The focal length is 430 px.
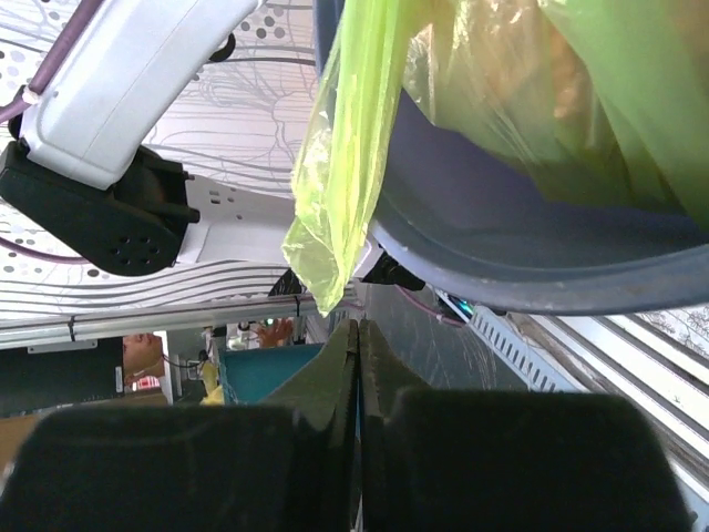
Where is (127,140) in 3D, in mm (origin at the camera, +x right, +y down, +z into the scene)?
(-149, -86, 279)

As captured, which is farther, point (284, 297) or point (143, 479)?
point (284, 297)

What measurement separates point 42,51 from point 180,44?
46.3 centimetres

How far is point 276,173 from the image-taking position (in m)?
0.76

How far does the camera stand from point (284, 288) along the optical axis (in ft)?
2.84

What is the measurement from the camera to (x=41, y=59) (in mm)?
554

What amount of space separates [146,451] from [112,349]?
0.92m

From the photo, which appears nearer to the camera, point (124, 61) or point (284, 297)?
point (124, 61)

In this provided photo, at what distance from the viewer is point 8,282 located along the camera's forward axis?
2.172 ft

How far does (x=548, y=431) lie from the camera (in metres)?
0.03

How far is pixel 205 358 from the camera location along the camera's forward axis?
0.98 m

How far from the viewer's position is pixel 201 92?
650mm

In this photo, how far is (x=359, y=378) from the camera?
10.0cm

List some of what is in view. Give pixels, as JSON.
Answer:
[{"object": "bin", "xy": [521, 249]}]

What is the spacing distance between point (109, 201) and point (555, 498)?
13.45 inches

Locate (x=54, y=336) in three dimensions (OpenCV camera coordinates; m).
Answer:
(-0.508, 0.108, 0.717)

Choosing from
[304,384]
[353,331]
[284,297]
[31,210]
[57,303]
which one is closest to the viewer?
[304,384]

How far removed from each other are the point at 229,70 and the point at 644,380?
0.66 metres
